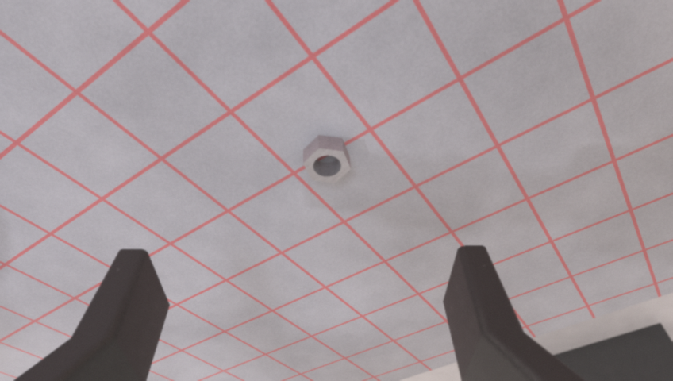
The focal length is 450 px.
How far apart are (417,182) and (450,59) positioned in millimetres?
45

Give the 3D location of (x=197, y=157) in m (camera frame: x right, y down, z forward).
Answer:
(-0.044, -0.010, 0.141)

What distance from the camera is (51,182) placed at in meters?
0.146

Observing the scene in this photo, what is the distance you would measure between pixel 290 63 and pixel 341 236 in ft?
0.239

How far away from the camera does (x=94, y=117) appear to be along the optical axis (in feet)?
0.426

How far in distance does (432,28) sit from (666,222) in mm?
128

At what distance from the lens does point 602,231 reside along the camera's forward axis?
17.4cm

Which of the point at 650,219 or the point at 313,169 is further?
the point at 650,219

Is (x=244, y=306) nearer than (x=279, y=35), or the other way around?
(x=279, y=35)

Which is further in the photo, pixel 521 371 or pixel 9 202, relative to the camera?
pixel 9 202

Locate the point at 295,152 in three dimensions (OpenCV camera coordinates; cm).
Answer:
(-1.3, -1.2, 14.2)

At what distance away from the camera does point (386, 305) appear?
0.669 ft

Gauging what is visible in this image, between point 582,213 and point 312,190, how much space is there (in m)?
0.101

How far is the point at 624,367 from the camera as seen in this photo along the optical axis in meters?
1.948

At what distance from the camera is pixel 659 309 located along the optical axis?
1.895m

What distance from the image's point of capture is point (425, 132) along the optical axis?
0.453 feet

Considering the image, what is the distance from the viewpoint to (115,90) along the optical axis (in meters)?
0.124
